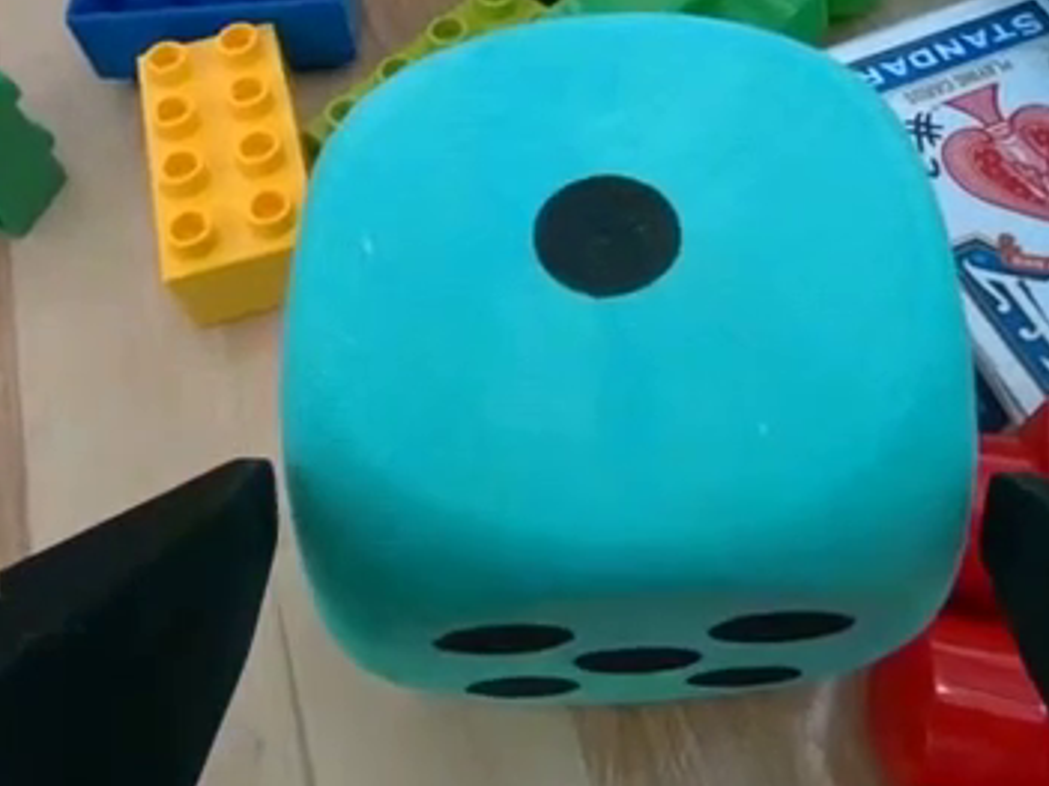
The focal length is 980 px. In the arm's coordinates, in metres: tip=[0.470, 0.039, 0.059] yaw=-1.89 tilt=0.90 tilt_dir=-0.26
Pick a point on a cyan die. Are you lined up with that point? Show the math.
Cyan die: at (629, 398)
Going straight down, the gripper lands at: (636, 502)
Offset right in the picture ~ -0.001 m
Offset up in the picture ~ 0.003 m
Picture right, in the arm's axes = (cos(yaw), sin(yaw)) = (cos(-1.89), sin(-1.89)) = (-0.314, -0.949)
Picture up, in the arm's axes = (-sin(yaw), cos(yaw)) = (0.949, -0.314)
Move = offset right * picture right + offset up * picture up = -0.001 * (-0.314, -0.949) + 0.003 * (0.949, -0.314) = (0.003, 0.000) m
New position = tip + move = (0.470, 0.039) + (0.003, 0.000) = (0.473, 0.039) m
Length of the move = sqrt(0.003**2 + 0.000**2) = 0.003 m
Lined up (within 0.02 m)? 0.003 < 0.02, so yes
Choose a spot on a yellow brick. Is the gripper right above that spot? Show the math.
Yellow brick: at (216, 156)
Going straight down, the gripper lands at: (636, 502)
Offset right in the picture ~ -0.082 m
Offset up in the picture ~ 0.095 m
Picture right, in the arm's axes = (cos(yaw), sin(yaw)) = (cos(-1.89), sin(-1.89)) = (-0.314, -0.949)
Picture up, in the arm's axes = (-sin(yaw), cos(yaw)) = (0.949, -0.314)
Move = offset right * picture right + offset up * picture up = -0.082 * (-0.314, -0.949) + 0.095 * (0.949, -0.314) = (0.116, 0.048) m
New position = tip + move = (0.470, 0.039) + (0.116, 0.048) = (0.586, 0.087) m
Length of the move = sqrt(0.116**2 + 0.048**2) = 0.126 m
Lined up (within 0.02 m)? 0.126 >= 0.02, so no
